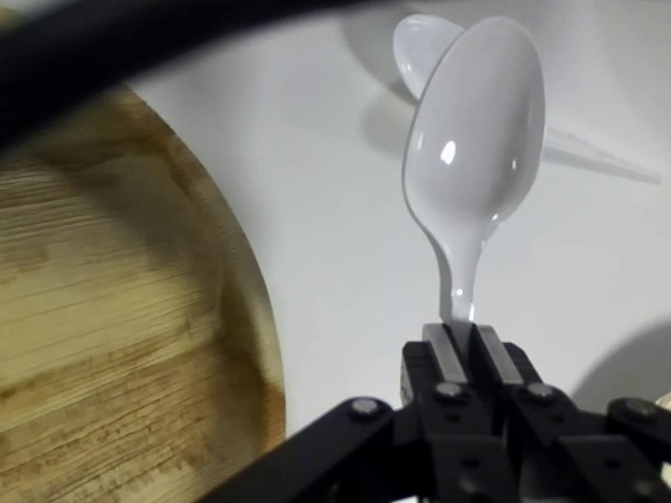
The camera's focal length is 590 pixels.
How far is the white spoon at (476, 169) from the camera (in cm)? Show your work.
Actual span ≈ 3.8 cm
Edges: (405, 150), (532, 184)
Span in pixels = √((532 - 405)² + (184 - 150)²) = 131 px
Distance = focal length × actual span / span in pixels = 590 × 3.8 / 131 = 17.1 cm
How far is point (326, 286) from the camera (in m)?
0.229
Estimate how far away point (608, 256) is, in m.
0.280
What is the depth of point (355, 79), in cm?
23.2
